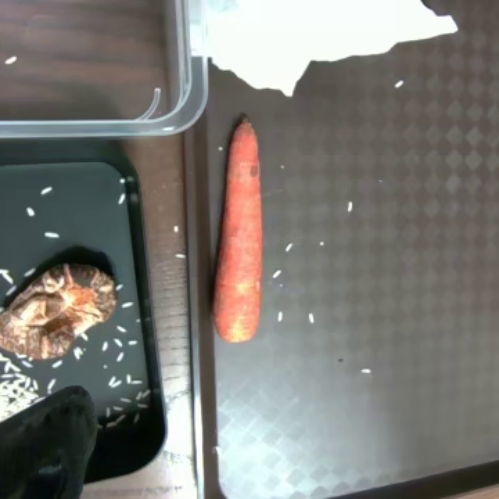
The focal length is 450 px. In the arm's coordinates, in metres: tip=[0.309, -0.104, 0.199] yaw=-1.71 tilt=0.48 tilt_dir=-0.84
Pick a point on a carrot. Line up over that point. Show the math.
Carrot: pixel (236, 304)
Going straight down, the gripper lands at: (206, 272)
Gap right in the picture ≈ 0.016 m
Gap up in the picture ≈ -0.017 m
Picture right, in the arm's axes = (cos(yaw), sin(yaw)) = (cos(-1.71), sin(-1.71)) = (-0.139, -0.990)
Picture up, in the arm's axes = (-sin(yaw), cos(yaw)) = (0.990, -0.139)
Move = gap right × picture right + gap up × picture up = 0.016 × (-0.139, -0.990) + (-0.017) × (0.990, -0.139) = (-0.019, -0.013) m
Goal = tip + move = (0.309, -0.104) + (-0.019, -0.013) = (0.290, -0.117) m
Distance to move = √((-0.019)² + (-0.013)²) = 0.023 m
Lined up already (within 0.02 m)? 0.023 ≥ 0.02, so no
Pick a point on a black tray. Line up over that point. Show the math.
Black tray: pixel (358, 402)
Going straight down, the gripper lands at: (206, 272)
Gap right in the picture ≈ 0.110 m
Gap up in the picture ≈ -0.102 m
Picture right, in the arm's axes = (cos(yaw), sin(yaw)) = (cos(-1.71), sin(-1.71)) = (-0.139, -0.990)
Picture up, in the arm's axes = (-sin(yaw), cos(yaw)) = (0.990, -0.139)
Move = gap right × picture right + gap up × picture up = 0.110 × (-0.139, -0.990) + (-0.102) × (0.990, -0.139) = (-0.116, -0.095) m
Goal = tip + move = (0.309, -0.104) + (-0.116, -0.095) = (0.193, -0.199) m
Distance to move = √((-0.116)² + (-0.095)²) = 0.150 m
Lined up already (within 0.02 m)? 0.150 ≥ 0.02, so no
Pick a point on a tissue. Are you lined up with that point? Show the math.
Tissue: pixel (272, 35)
Going straight down, the gripper lands at: (206, 272)
Gap right in the picture ≈ 0.035 m
Gap up in the picture ≈ 0.141 m
Picture right, in the arm's axes = (cos(yaw), sin(yaw)) = (cos(-1.71), sin(-1.71)) = (-0.139, -0.990)
Picture up, in the arm's axes = (-sin(yaw), cos(yaw)) = (0.990, -0.139)
Move = gap right × picture right + gap up × picture up = 0.035 × (-0.139, -0.990) + 0.141 × (0.990, -0.139) = (0.135, -0.054) m
Goal = tip + move = (0.309, -0.104) + (0.135, -0.054) = (0.444, -0.158) m
Distance to move = √(0.135² + (-0.054)²) = 0.145 m
Lined up (within 0.02 m)? 0.145 ≥ 0.02, so no
